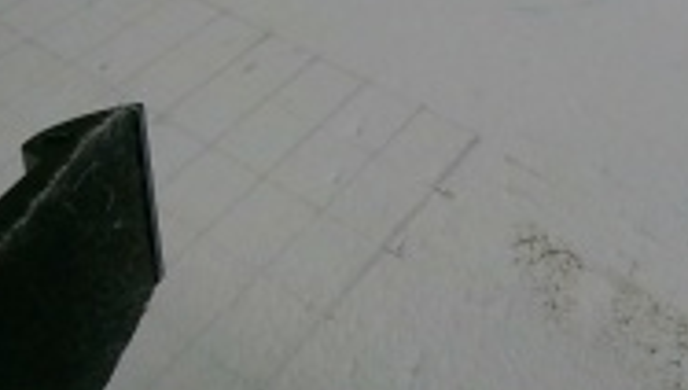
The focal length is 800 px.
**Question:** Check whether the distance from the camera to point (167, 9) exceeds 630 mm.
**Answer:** No

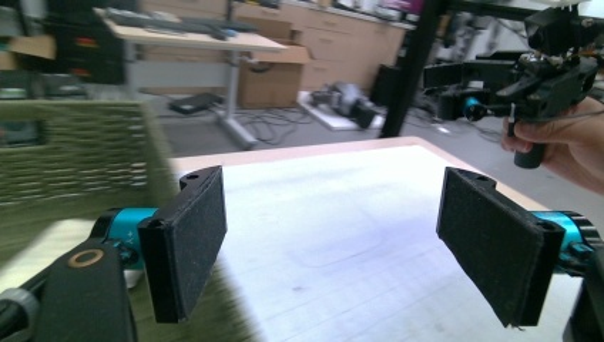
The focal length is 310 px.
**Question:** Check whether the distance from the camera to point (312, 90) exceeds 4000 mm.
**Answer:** No

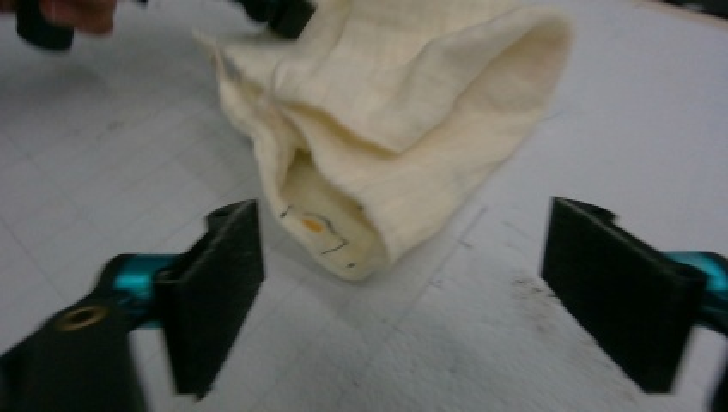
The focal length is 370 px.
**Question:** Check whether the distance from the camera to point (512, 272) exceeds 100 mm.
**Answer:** Yes

